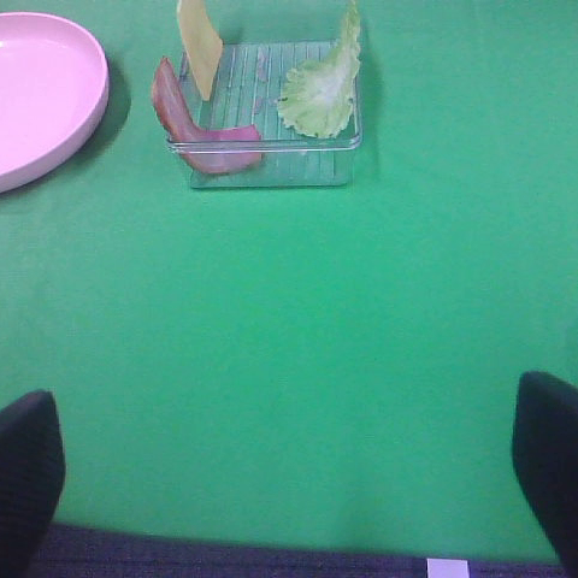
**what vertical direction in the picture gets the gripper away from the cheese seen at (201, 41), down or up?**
Down.

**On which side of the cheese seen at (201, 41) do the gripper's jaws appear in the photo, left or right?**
Right.

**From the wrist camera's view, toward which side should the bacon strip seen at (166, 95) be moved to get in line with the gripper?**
Right.

